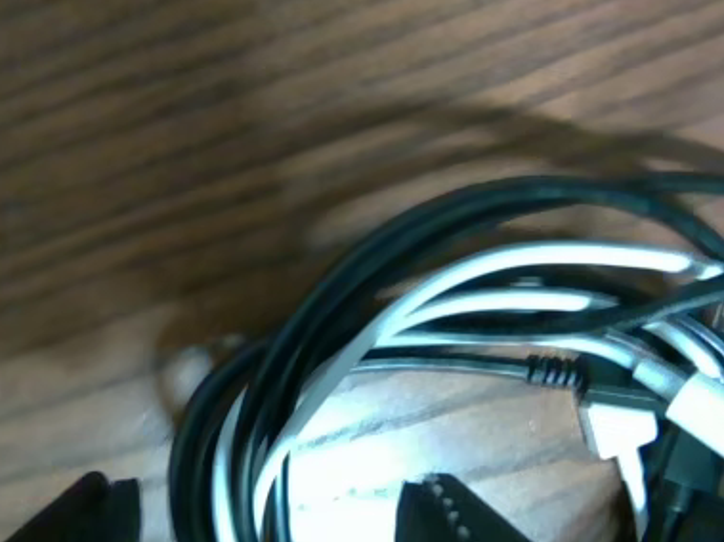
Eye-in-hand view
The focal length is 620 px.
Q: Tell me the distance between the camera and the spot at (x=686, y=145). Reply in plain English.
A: Its depth is about 0.140 m.
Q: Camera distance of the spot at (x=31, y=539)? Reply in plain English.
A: Approximately 0.064 m.
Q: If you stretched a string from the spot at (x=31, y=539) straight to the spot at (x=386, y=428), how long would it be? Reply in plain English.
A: The distance is about 0.081 m.
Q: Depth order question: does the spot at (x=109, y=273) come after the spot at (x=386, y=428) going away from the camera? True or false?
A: false
